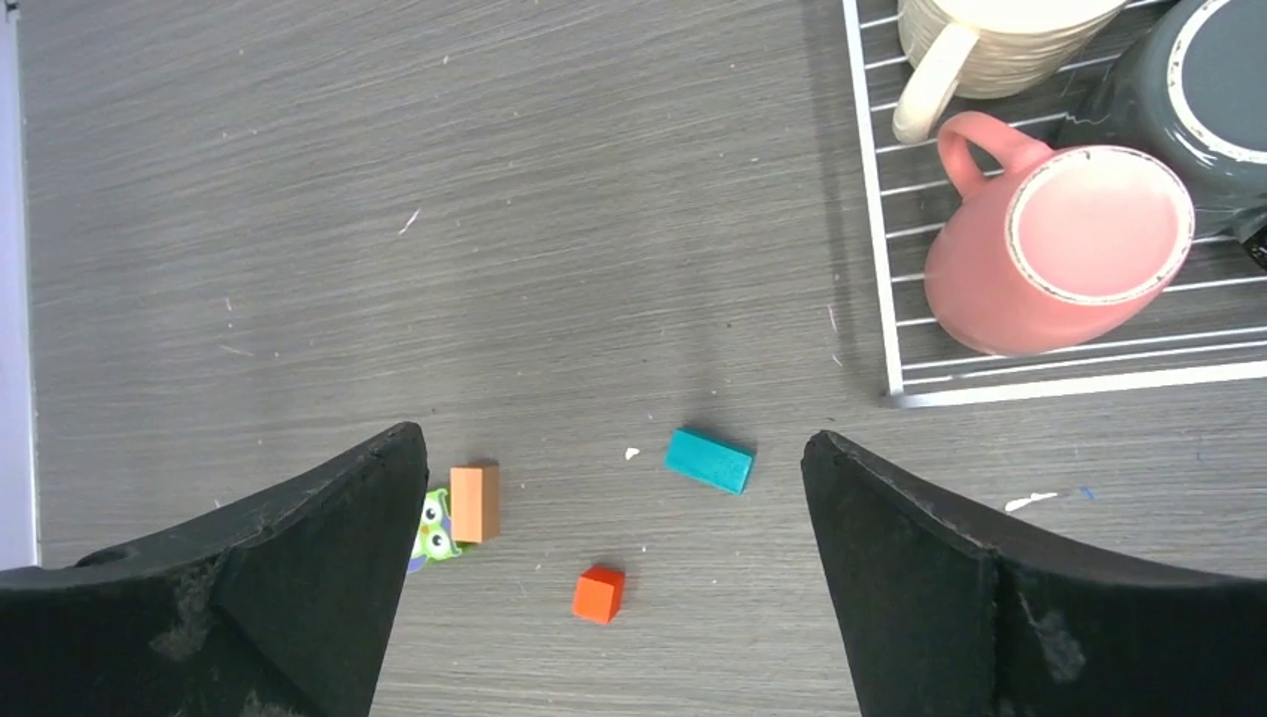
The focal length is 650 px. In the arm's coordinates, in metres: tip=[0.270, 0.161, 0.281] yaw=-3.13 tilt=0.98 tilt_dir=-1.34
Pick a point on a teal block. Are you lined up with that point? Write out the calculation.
Teal block: pixel (701, 456)
Where the gripper would land if lowered straight down: (755, 424)
Gap right in the image ≈ -0.030 m
Gap up in the image ≈ -0.019 m
Image right, in the arm's axes = (cos(yaw), sin(yaw)) = (cos(-3.13), sin(-3.13)) = (-1.000, -0.012)
Image up, in the arm's axes = (-sin(yaw), cos(yaw)) = (0.012, -1.000)
Move = gap right * image right + gap up * image up = -0.030 * (-1.000, -0.012) + (-0.019) * (0.012, -1.000) = (0.030, 0.019) m
Target = tip + move = (0.270, 0.161) + (0.030, 0.019) = (0.300, 0.180) m
Distance to move = sqrt(0.030^2 + 0.019^2) = 0.036 m
Lined up (within 0.02 m)? 0.036 >= 0.02, so no
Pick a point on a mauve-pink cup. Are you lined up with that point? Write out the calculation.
Mauve-pink cup: pixel (1063, 245)
Where the gripper would land if lowered straight down: (755, 424)
Gap right in the image ≈ 0.128 m
Gap up in the image ≈ 0.066 m
Image right, in the arm's axes = (cos(yaw), sin(yaw)) = (cos(-3.13), sin(-3.13)) = (-1.000, -0.012)
Image up, in the arm's axes = (-sin(yaw), cos(yaw)) = (0.012, -1.000)
Move = gap right * image right + gap up * image up = 0.128 * (-1.000, -0.012) + 0.066 * (0.012, -1.000) = (-0.127, -0.068) m
Target = tip + move = (0.270, 0.161) + (-0.127, -0.068) = (0.143, 0.093) m
Distance to move = sqrt((-0.127)^2 + (-0.068)^2) = 0.144 m
Lined up (within 0.02 m)? 0.144 >= 0.02, so no
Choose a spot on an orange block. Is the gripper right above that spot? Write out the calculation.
Orange block: pixel (599, 586)
Where the gripper would land if lowered straight down: (755, 424)
Gap right in the image ≈ -0.096 m
Gap up in the image ≈ -0.101 m
Image right, in the arm's axes = (cos(yaw), sin(yaw)) = (cos(-3.13), sin(-3.13)) = (-1.000, -0.012)
Image up, in the arm's axes = (-sin(yaw), cos(yaw)) = (0.012, -1.000)
Move = gap right * image right + gap up * image up = -0.096 * (-1.000, -0.012) + (-0.101) * (0.012, -1.000) = (0.095, 0.102) m
Target = tip + move = (0.270, 0.161) + (0.095, 0.102) = (0.365, 0.263) m
Distance to move = sqrt(0.095^2 + 0.102^2) = 0.139 m
Lined up (within 0.02 m)? 0.139 >= 0.02, so no
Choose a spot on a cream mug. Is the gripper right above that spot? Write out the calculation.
Cream mug: pixel (988, 45)
Where the gripper would land if lowered straight down: (755, 424)
Gap right in the image ≈ 0.115 m
Gap up in the image ≈ 0.161 m
Image right, in the arm's axes = (cos(yaw), sin(yaw)) = (cos(-3.13), sin(-3.13)) = (-1.000, -0.012)
Image up, in the arm's axes = (-sin(yaw), cos(yaw)) = (0.012, -1.000)
Move = gap right * image right + gap up * image up = 0.115 * (-1.000, -0.012) + 0.161 * (0.012, -1.000) = (-0.113, -0.162) m
Target = tip + move = (0.270, 0.161) + (-0.113, -0.162) = (0.157, -0.001) m
Distance to move = sqrt((-0.113)^2 + (-0.162)^2) = 0.198 m
Lined up (within 0.02 m)? 0.198 >= 0.02, so no
